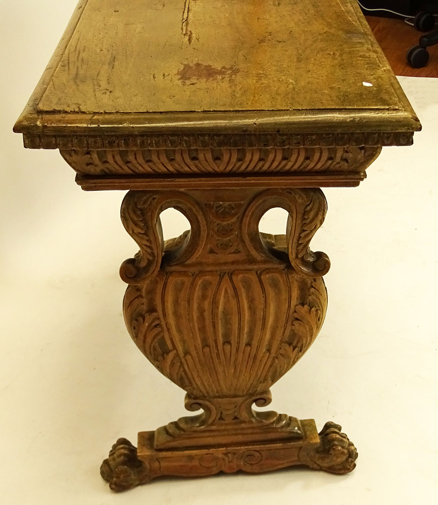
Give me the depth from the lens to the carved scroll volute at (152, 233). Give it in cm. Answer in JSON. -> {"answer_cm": 183.6}
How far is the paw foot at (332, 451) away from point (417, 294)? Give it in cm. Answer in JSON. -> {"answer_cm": 72.0}
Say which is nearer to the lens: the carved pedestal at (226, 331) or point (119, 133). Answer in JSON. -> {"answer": "point (119, 133)"}
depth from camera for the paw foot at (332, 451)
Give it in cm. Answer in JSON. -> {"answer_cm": 213.0}
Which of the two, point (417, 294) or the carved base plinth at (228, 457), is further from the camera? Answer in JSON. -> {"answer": "point (417, 294)"}
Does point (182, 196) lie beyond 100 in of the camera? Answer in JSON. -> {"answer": false}
